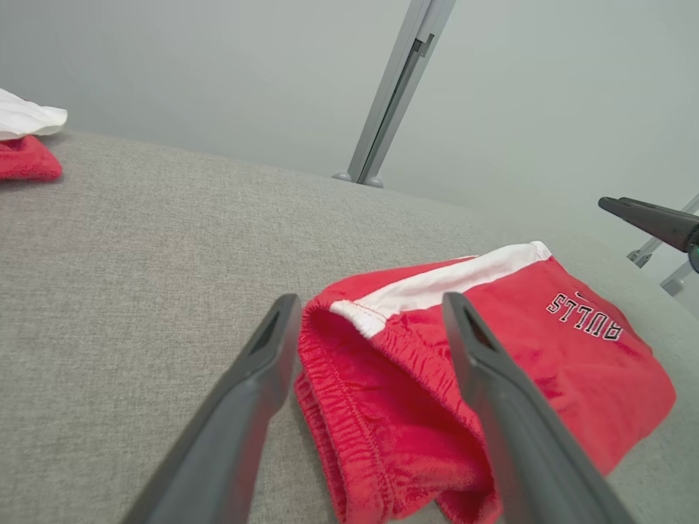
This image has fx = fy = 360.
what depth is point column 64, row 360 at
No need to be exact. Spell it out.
Fifteen centimetres.
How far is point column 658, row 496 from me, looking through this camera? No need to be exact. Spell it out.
Twenty centimetres.
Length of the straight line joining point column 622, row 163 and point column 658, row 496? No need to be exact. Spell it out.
Eighty-eight centimetres.
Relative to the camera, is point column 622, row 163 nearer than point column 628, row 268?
No.
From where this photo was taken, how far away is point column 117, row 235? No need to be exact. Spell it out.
Twenty-two centimetres.
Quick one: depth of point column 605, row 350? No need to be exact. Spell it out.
Twenty-three centimetres.
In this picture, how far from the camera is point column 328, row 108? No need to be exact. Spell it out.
Sixty centimetres.
